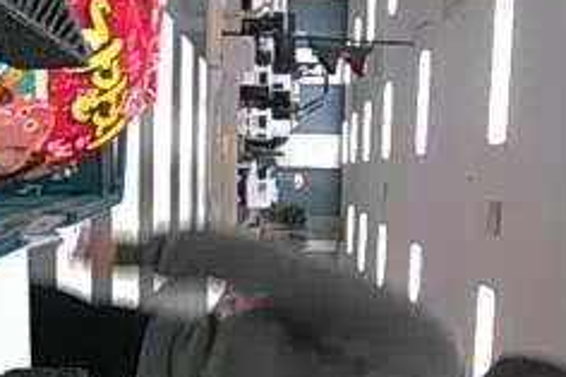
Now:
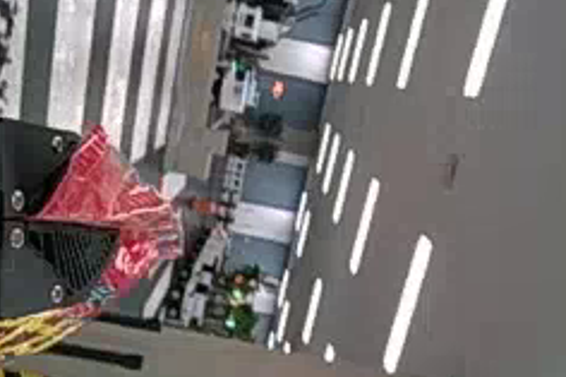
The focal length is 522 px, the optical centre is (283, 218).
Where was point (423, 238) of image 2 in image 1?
[483, 289]
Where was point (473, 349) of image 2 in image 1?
out of view
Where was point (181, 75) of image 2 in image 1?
[210, 180]
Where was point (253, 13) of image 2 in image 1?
[264, 114]
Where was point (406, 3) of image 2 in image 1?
[407, 78]
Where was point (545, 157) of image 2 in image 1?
out of view
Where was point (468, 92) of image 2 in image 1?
[494, 140]
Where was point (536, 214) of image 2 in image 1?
out of view
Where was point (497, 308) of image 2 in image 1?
out of view
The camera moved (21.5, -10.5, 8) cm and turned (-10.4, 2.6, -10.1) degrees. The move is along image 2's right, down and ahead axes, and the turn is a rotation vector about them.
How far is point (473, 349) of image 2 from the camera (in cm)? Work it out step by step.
Same point in image 1: out of view, so can't triangulate
Estimated depth ≈ 308.2 cm
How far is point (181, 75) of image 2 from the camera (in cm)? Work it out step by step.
Same point in image 1: (210, 180)
Lens distortion: small
With the camera's turn undone = (210, 180) rotated by (10.4, -2.6, 10.1) degrees = (200, 67)
Shift in x = 200 - 181 = 19 px
Pixels from centre = 200 - 283 = -83 px
Depth = (focal length × move right - pixels from centre × move ahead) / shift = (522 × 21.5 - (-83) × 8) / 19 = (11223 - (-664)) / 19 = 11887 / 19 = 625.6 cm
